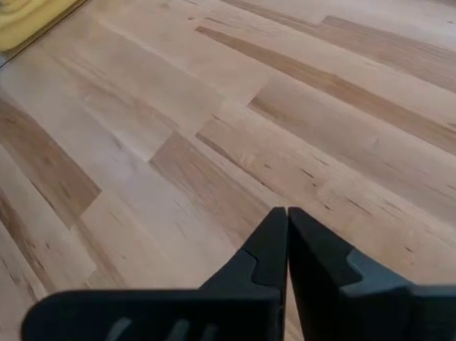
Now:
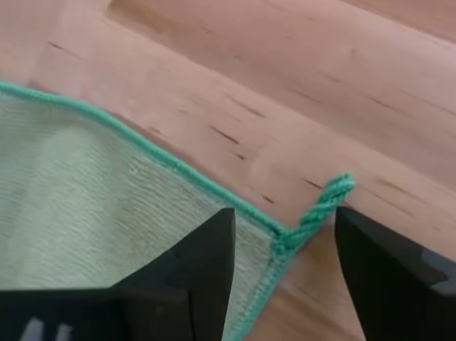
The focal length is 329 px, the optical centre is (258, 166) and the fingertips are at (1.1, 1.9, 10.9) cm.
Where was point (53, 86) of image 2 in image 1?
[212, 138]
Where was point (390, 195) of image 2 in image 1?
[391, 210]
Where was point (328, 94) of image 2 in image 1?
[363, 158]
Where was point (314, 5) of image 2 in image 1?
[359, 116]
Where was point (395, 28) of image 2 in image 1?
[398, 132]
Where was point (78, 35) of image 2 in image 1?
[230, 114]
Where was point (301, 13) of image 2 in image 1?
[352, 119]
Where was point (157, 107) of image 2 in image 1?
[270, 155]
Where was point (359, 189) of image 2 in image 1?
[375, 206]
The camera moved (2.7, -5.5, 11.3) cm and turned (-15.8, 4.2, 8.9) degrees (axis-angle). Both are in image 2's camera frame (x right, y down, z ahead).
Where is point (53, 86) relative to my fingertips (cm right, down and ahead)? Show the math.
Match in image 1: (212, 138)
Lens distortion: small
Without the rotation = (212, 138) rotated by (15.8, -4.2, -8.9) degrees = (172, 51)
Shift in x = 172 - 53 = 119 px
Pixels from centre = 172 - 258 = -86 px
Depth = (focal length * move right - pixels from centre * move ahead) / shift = (329 * 2.7 - (-86) * 11.3) / 119 = (888.3 - (-971.8)) / 119 = 1860.1 / 119 = 15.6 cm
Right of the camera = (x - centre x) * depth / focal length = (53 - 258) * 15.6 / 329 = -9.7 cm
Down from the camera = (y - centre y) * depth / focal length = (86 - 166) * 15.6 / 329 = -3.8 cm
From the fingertips = (right, down, depth) - fingertips = (-9.7, -3.8, 15.6) - (1.1, 1.9, 10.9) = (-10.8, -5.7, 4.7) cm
Between the fingers? no
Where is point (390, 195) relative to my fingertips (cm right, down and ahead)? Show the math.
Match in image 1: (391, 210)
Lens distortion: small
Without the rotation = (391, 210) rotated by (15.8, -4.2, -8.9) degrees = (363, 100)
Shift in y = 100 - 195 = -95 px
Pixels from centre = 100 - 166 = -66 px
Depth = (focal length * move down - pixels from centre * move ahead) / shift = (329 * (-5.5) - (-66) * 11.3) / (-95) = (-1809.5 - (-745.8)) / (-95) = -1063.7 / (-95) = 11.2 cm
Right of the camera = (x - centre x) * depth / focal length = (390 - 258) * 11.2 / 329 = 4.5 cm
Down from the camera = (y - centre y) * depth / focal length = (195 - 166) * 11.2 / 329 = 1.0 cm
From the fingertips = (right, down, depth) - fingertips = (4.5, 1.0, 11.2) - (1.1, 1.9, 10.9) = (3.4, -0.9, 0.3) cm
Between the fingers? maybe
